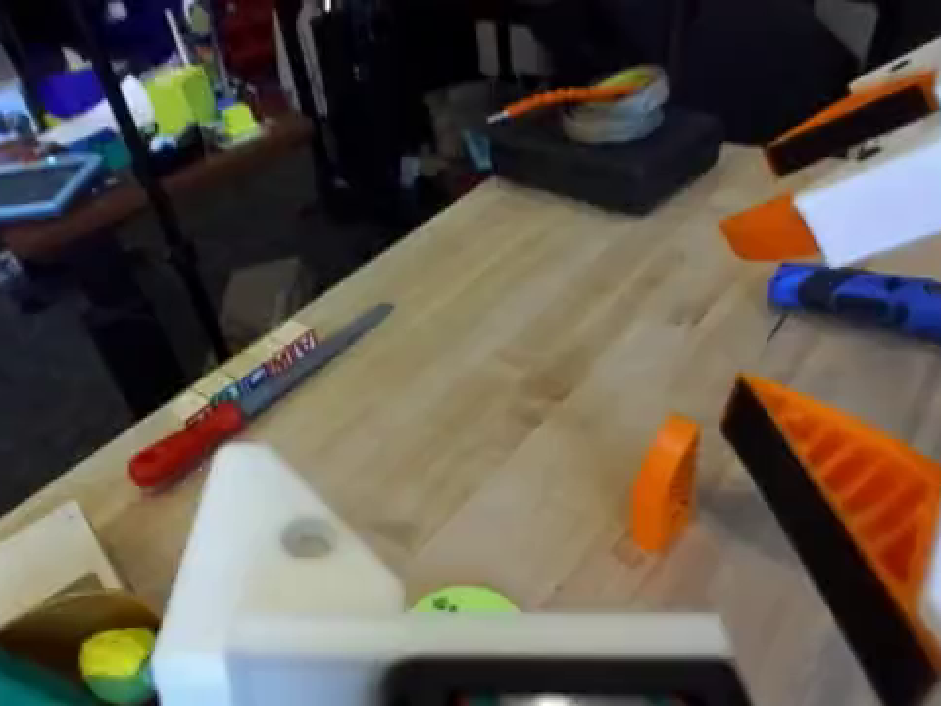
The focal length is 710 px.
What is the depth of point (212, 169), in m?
1.44
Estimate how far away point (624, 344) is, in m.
0.64
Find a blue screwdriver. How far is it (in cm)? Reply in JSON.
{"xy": [904, 310], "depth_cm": 56.2}
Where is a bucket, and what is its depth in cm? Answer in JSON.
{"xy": [73, 638], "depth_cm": 40.2}
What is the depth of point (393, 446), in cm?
58.4
